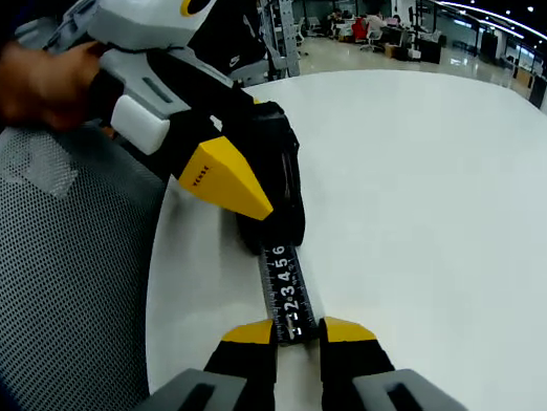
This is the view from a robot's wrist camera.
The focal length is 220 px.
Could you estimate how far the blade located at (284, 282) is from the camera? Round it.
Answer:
13 centimeters
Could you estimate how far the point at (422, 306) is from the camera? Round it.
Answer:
11 centimeters
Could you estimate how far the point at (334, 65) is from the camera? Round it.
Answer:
290 centimeters
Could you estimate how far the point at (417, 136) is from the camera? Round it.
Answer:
22 centimeters
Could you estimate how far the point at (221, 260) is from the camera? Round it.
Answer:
16 centimeters
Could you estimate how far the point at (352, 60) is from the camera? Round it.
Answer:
305 centimeters
